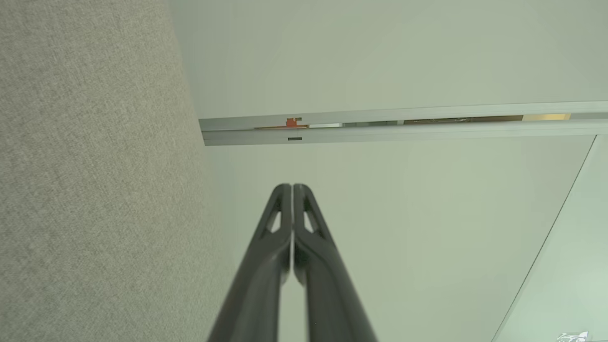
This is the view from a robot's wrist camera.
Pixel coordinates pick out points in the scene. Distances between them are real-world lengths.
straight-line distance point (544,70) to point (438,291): 74.6 cm
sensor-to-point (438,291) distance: 106.3 cm
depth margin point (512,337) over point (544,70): 54.2 cm
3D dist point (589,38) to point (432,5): 34.7 cm
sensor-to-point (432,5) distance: 61.0 cm
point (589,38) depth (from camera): 64.4 cm
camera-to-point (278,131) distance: 74.9 cm
